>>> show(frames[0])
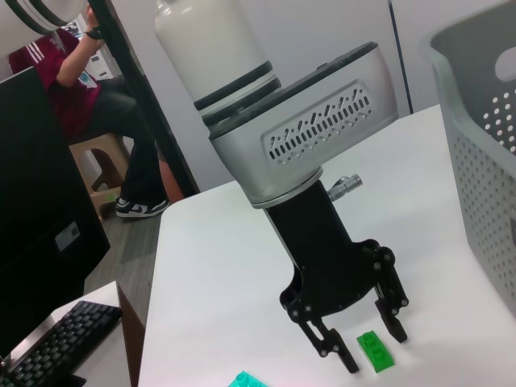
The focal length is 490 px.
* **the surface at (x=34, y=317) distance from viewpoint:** 78.2 centimetres
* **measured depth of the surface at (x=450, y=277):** 42.2 centimetres
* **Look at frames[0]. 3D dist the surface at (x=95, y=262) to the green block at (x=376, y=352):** 64.2 centimetres
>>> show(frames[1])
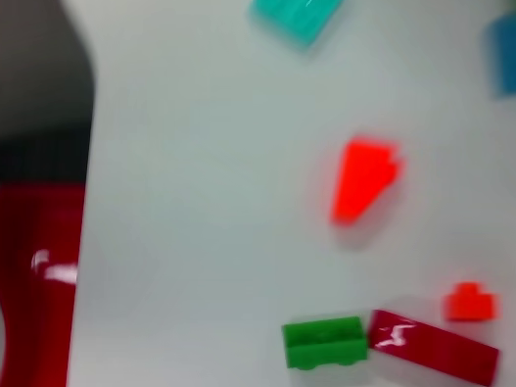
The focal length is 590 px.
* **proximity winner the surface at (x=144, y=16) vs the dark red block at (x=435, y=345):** the dark red block at (x=435, y=345)
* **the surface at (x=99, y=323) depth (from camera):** 24.1 centimetres
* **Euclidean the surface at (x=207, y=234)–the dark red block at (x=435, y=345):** 9.9 centimetres
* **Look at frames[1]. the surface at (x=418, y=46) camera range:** 25.8 centimetres
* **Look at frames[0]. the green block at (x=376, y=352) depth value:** 36.9 centimetres
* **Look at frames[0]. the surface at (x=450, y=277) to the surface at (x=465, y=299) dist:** 2.9 centimetres
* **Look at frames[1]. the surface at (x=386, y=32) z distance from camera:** 26.0 centimetres
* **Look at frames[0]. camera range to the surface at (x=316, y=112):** 27.4 centimetres
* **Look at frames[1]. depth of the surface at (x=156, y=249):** 24.6 centimetres
